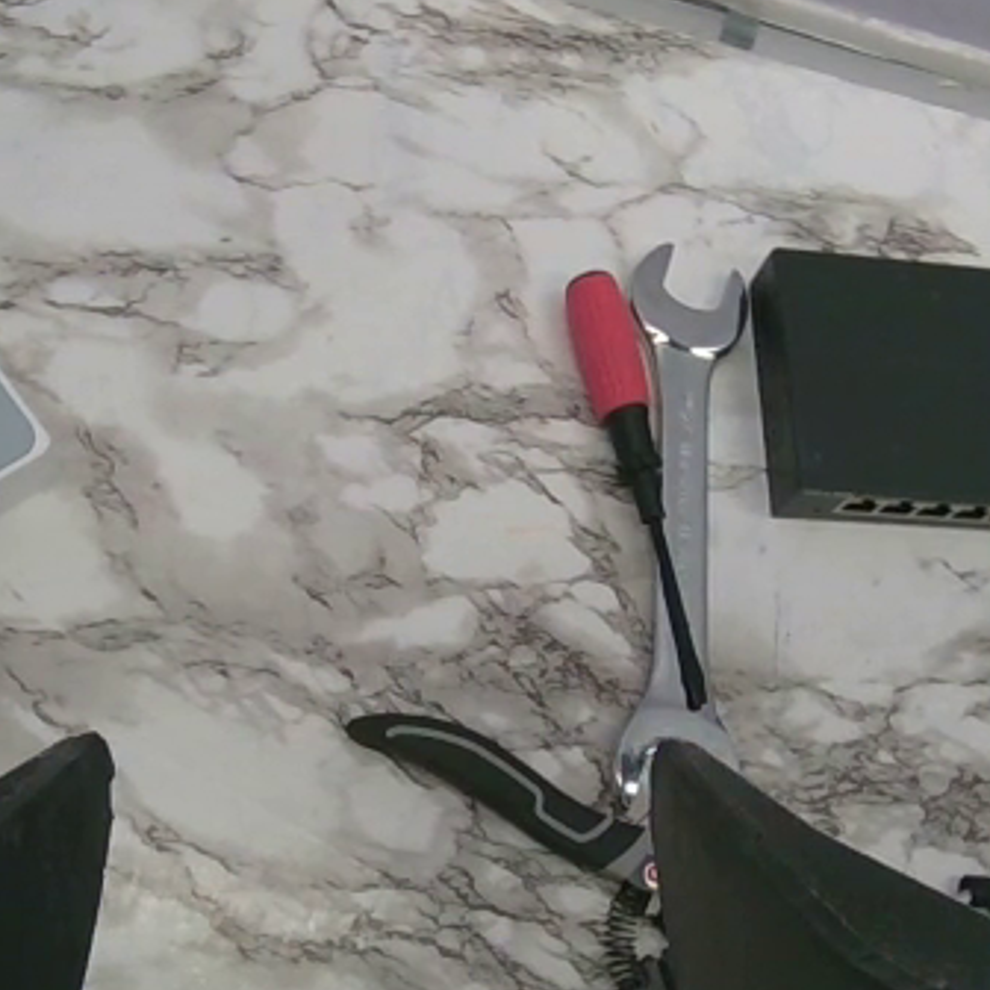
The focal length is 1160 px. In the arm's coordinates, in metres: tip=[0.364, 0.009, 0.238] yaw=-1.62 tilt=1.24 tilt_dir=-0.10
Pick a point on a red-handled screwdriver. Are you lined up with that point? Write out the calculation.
Red-handled screwdriver: at (608, 343)
Where the gripper would land, going straight down: (304, 933)
Gap right in the picture ≈ 0.101 m
Gap up in the picture ≈ 0.206 m
Picture right, in the arm's axes = (cos(yaw), sin(yaw)) = (cos(-1.62), sin(-1.62)) = (-0.049, -0.999)
Picture up, in the arm's axes = (-sin(yaw), cos(yaw)) = (0.999, -0.049)
Move = gap right × picture right + gap up × picture up = 0.101 × (-0.049, -0.999) + 0.206 × (0.999, -0.049) = (0.201, -0.111) m
Target = tip + move = (0.364, 0.009) + (0.201, -0.111) = (0.565, -0.102) m
Distance to move = √(0.201² + (-0.111)²) = 0.230 m
Lined up (within 0.02 m)? 0.230 ≥ 0.02, so no
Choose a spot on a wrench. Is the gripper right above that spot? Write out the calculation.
Wrench: at (687, 334)
Where the gripper would land, going straight down: (304, 933)
Gap right in the picture ≈ 0.134 m
Gap up in the picture ≈ 0.219 m
Picture right, in the arm's axes = (cos(yaw), sin(yaw)) = (cos(-1.62), sin(-1.62)) = (-0.049, -0.999)
Picture up, in the arm's axes = (-sin(yaw), cos(yaw)) = (0.999, -0.049)
Move = gap right × picture right + gap up × picture up = 0.134 × (-0.049, -0.999) + 0.219 × (0.999, -0.049) = (0.212, -0.145) m
Target = tip + move = (0.364, 0.009) + (0.212, -0.145) = (0.576, -0.136) m
Distance to move = √(0.212² + (-0.145)²) = 0.257 m
Lined up (within 0.02 m)? 0.257 ≥ 0.02, so no
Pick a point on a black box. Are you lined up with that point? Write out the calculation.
Black box: at (935, 393)
Where the gripper would land, going straight down: (304, 933)
Gap right in the picture ≈ 0.220 m
Gap up in the picture ≈ 0.190 m
Picture right, in the arm's axes = (cos(yaw), sin(yaw)) = (cos(-1.62), sin(-1.62)) = (-0.049, -0.999)
Picture up, in the arm's axes = (-sin(yaw), cos(yaw)) = (0.999, -0.049)
Move = gap right × picture right + gap up × picture up = 0.220 × (-0.049, -0.999) + 0.190 × (0.999, -0.049) = (0.179, -0.229) m
Target = tip + move = (0.364, 0.009) + (0.179, -0.229) = (0.543, -0.220) m
Distance to move = √(0.179² + (-0.229)²) = 0.291 m
Lined up (within 0.02 m)? 0.291 ≥ 0.02, so no
